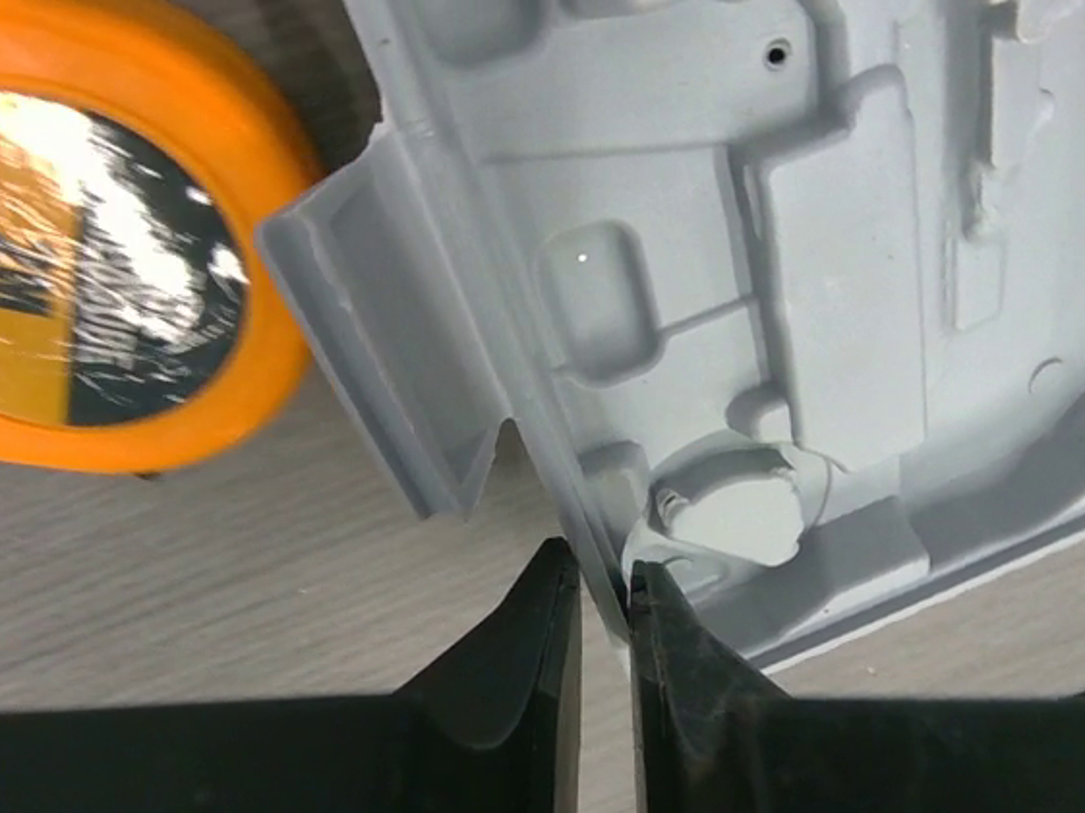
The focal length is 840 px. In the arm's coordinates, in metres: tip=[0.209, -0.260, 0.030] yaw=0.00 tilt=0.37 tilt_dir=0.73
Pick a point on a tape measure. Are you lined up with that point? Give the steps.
Tape measure: pixel (58, 150)
Where the gripper would land: (600, 553)
Gap right in the picture: about -0.061 m
Gap up in the picture: about 0.078 m
Picture right, in the arm's axes = (cos(yaw), sin(yaw)) = (cos(0.00), sin(0.00)) = (1.000, 0.000)
Picture up, in the arm's axes = (-sin(yaw), cos(yaw)) = (0.000, 1.000)
Move = gap right * picture right + gap up * picture up = -0.061 * (1.000, 0.000) + 0.078 * (0.000, 1.000) = (-0.061, 0.078) m
Goal = tip + move = (0.209, -0.260) + (-0.061, 0.078) = (0.148, -0.182) m
Distance to move = sqrt((-0.061)^2 + 0.078^2) = 0.099 m
Lined up (within 0.02 m)? 0.099 >= 0.02, so no
